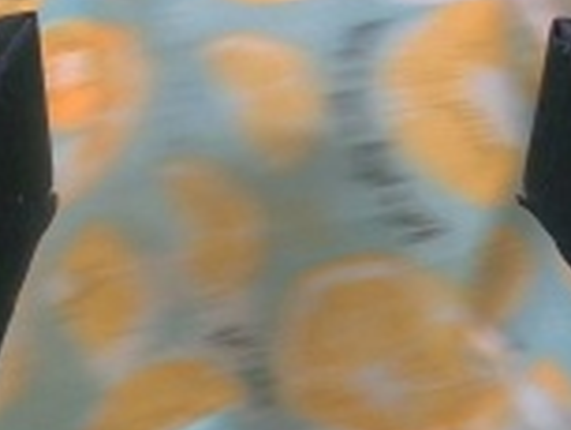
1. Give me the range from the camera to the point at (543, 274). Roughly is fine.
217 millimeters
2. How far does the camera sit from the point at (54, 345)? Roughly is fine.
217 millimeters
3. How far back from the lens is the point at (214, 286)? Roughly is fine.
217 millimeters
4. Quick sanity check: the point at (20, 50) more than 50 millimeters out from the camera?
yes
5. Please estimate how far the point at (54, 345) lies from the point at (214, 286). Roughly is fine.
46 millimeters
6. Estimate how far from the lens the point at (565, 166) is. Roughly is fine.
112 millimeters
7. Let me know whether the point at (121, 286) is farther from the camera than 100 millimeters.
yes
